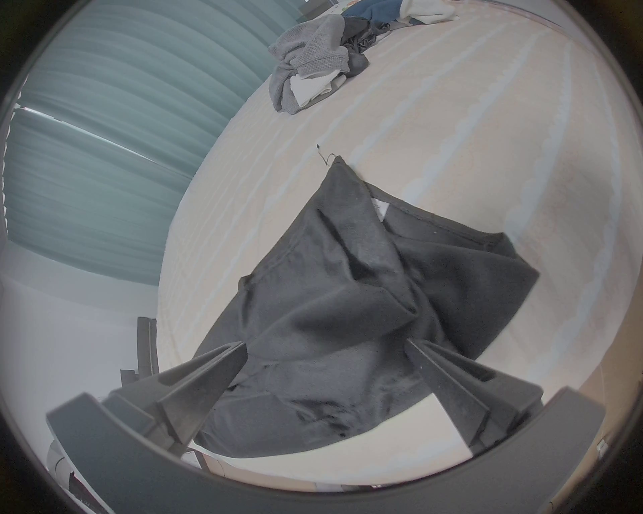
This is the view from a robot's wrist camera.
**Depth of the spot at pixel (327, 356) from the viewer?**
~4.7 in

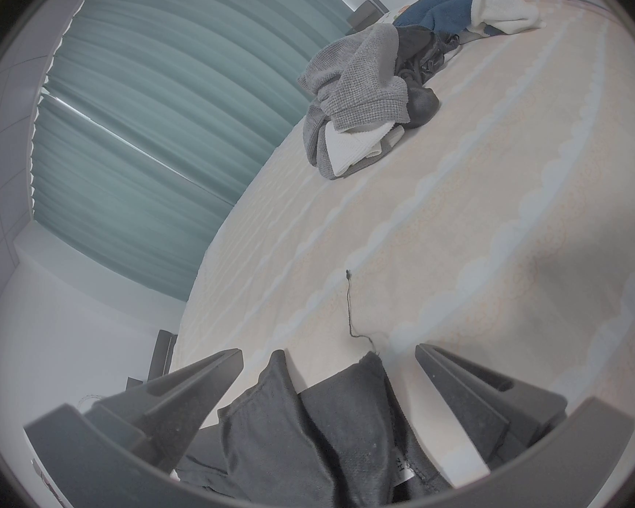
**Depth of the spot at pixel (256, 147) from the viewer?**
~49.3 in

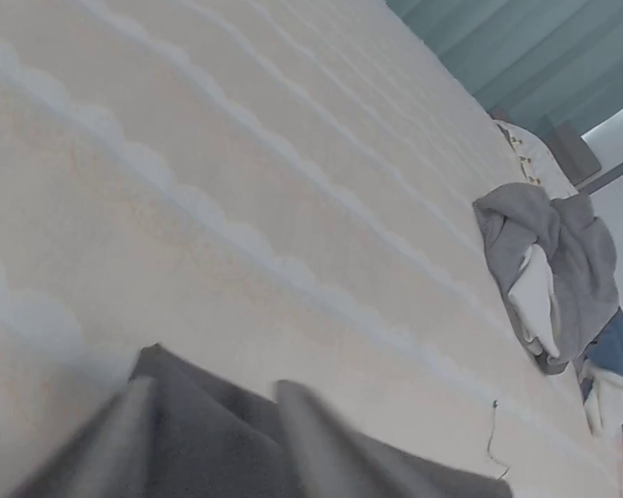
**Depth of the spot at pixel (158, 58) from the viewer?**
~6.6 in

